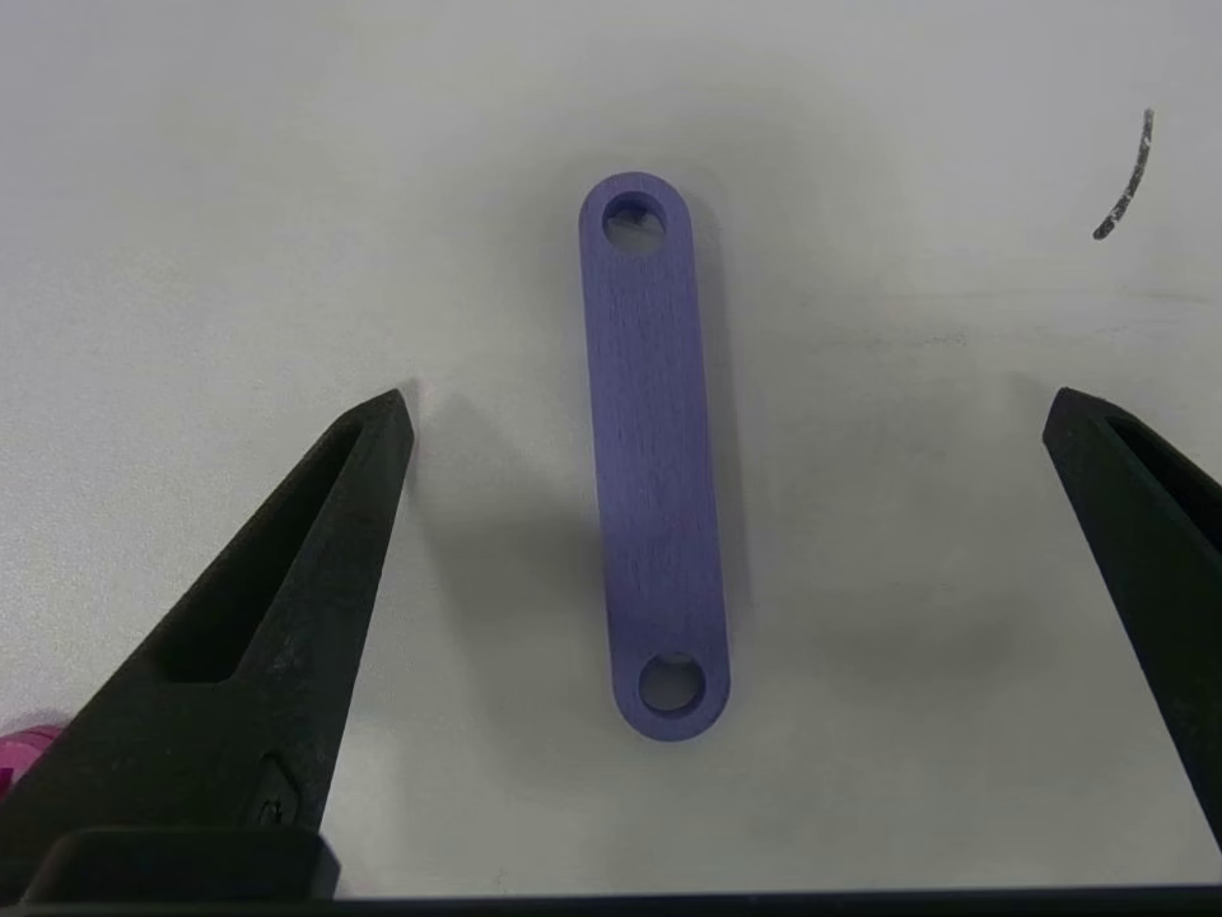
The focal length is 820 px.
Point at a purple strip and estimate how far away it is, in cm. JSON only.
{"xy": [644, 335], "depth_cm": 12.8}
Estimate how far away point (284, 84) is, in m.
0.135
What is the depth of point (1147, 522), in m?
0.095
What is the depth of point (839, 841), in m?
0.134
